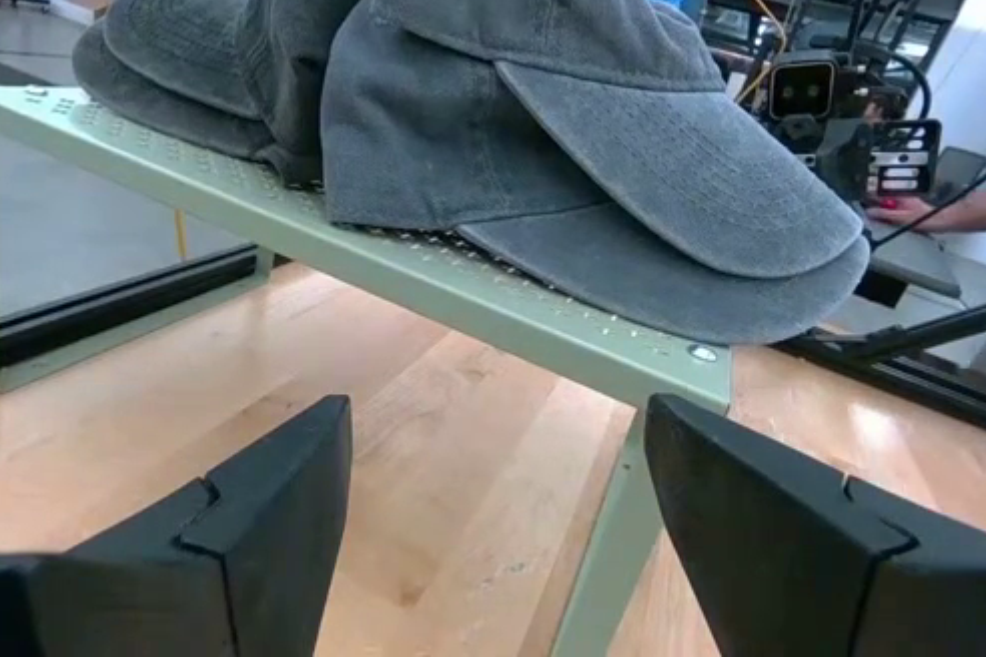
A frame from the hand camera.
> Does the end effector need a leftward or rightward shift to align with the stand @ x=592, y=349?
To line up with the stand @ x=592, y=349, the gripper must shift right.
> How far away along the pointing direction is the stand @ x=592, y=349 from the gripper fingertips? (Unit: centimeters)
The approach depth from the fingertips to the stand @ x=592, y=349 is about 7.8 cm.
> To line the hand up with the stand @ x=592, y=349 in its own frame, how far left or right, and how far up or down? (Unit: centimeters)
In the gripper's frame, pointing the fingers straight at the stand @ x=592, y=349 calls for a shift of 3.5 cm right and 2.3 cm down.
